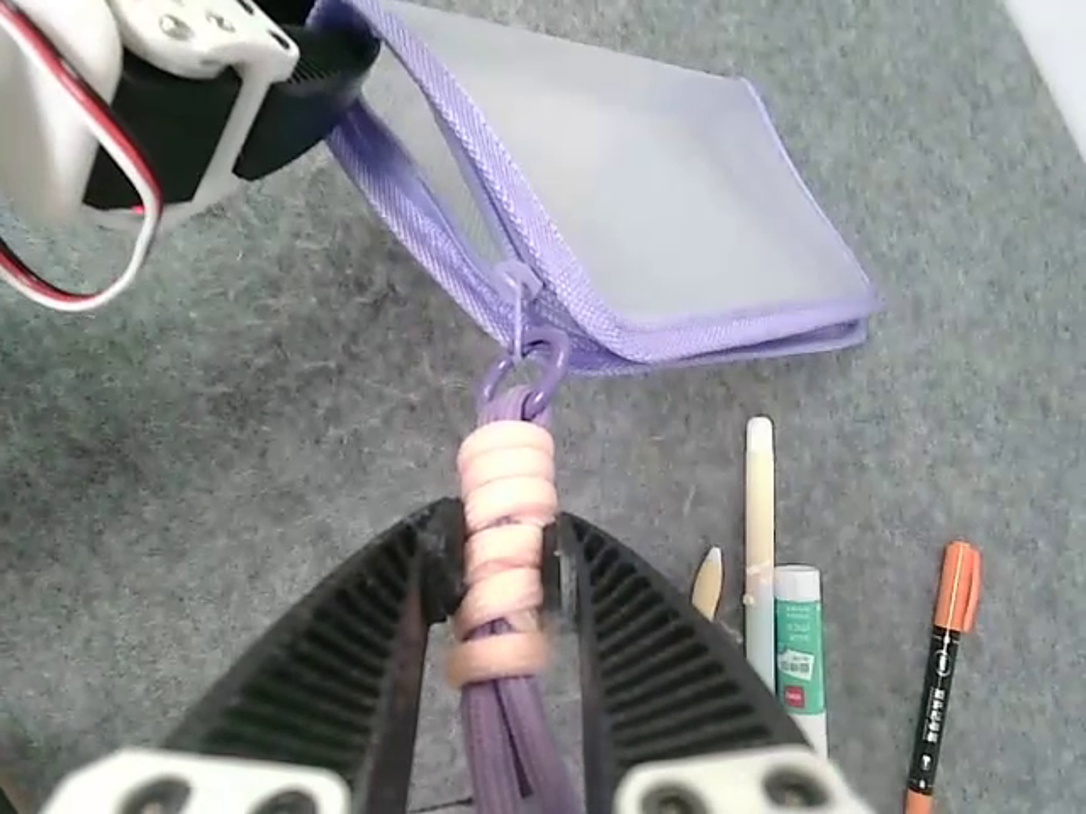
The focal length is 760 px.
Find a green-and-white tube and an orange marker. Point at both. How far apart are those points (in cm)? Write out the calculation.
Green-and-white tube: pixel (798, 584), depth ≈ 32.6 cm
Orange marker: pixel (959, 584), depth ≈ 34.8 cm
Offset across the image ≈ 8.0 cm
Depth offset = 34.8 − 32.6 = 2.2 cm
Distance = √(offset across the image² + depth offset²) = √(8.0² + 2.2²) = 8.3 cm
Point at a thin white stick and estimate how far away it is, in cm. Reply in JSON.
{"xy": [759, 428], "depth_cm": 33.8}
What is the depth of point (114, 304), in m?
0.285
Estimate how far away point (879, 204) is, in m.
0.375
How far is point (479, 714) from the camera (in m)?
0.113
